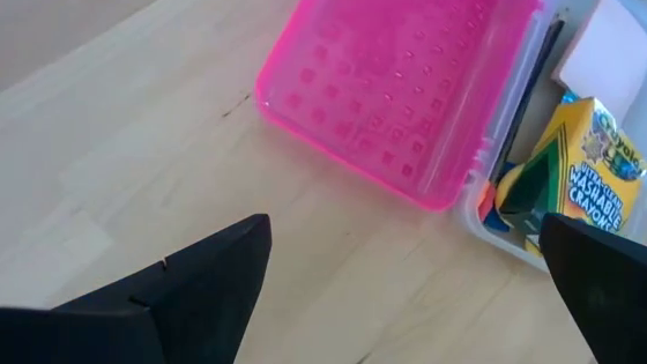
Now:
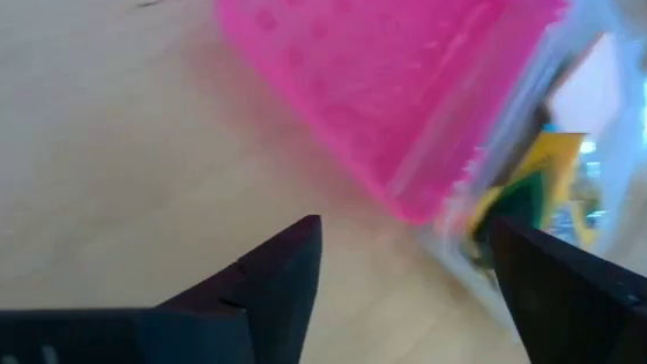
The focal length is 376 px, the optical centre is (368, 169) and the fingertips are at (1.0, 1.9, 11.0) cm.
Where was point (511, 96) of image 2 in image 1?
[509, 84]
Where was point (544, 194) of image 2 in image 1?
[560, 160]
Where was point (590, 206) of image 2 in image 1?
[620, 159]
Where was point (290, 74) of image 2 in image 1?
[317, 130]
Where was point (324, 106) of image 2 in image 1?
[348, 144]
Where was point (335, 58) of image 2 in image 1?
[348, 107]
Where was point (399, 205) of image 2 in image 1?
[426, 200]
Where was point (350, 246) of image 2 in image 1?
[400, 240]
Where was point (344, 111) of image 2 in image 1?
[368, 142]
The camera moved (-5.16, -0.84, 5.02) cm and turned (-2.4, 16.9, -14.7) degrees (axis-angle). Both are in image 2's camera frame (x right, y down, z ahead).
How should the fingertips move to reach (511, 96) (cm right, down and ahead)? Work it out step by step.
In image 1: (509, 84)
Lens distortion: small
Corrected for the turn = (509, 84) rotated by (2.4, -16.9, 14.7) degrees = (411, 97)
Parallax in x = 411 - 511 = -100 px
Pixels from centre = 411 - 368 = 43 px
Depth = (focal length · move right - pixels from centre · move ahead) / parallax = (376 · (-5.16) - 43 · 5.02) / (-100) = (-1940.16 - 215.86) / (-100) = -2156.02 / (-100) = 21.6 cm
Right of the camera = (x - centre x) · depth / focal length = (511 - 368) · 21.6 / 376 = 8.2 cm
Down from the camera = (y - centre y) · depth / focal length = (96 - 169) · 21.6 / 376 = -4.2 cm
Offset = (right, down, depth) - fingertips = (8.2, -4.2, 21.6) - (1.0, 1.9, 11.0) = (7.2, -6.1, 10.6) cm
Is that point where the fingertips would close? no
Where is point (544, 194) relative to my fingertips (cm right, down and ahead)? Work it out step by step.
In image 1: (560, 160)
Lens distortion: small
Corrected for the turn = (560, 160) rotated by (2.4, -16.9, 14.7) degrees = (435, 177)
Parallax in x = 435 - 544 = -109 px
Pixels from centre = 435 - 368 = 67 px
Depth = (focal length · move right - pixels from centre · move ahead) / parallax = (376 · (-5.16) - 67 · 5.02) / (-109) = (-1940.16 - 336.34) / (-109) = -2276.5 / (-109) = 20.9 cm
Right of the camera = (x - centre x) · depth / focal length = (544 - 368) · 20.9 / 376 = 9.8 cm
Down from the camera = (y - centre y) · depth / focal length = (194 - 169) · 20.9 / 376 = 1.4 cm
Offset = (right, down, depth) - fingertips = (9.8, 1.4, 20.9) - (1.0, 1.9, 11.0) = (8.8, -0.5, 9.9) cm
Is that point where the fingertips would close? no
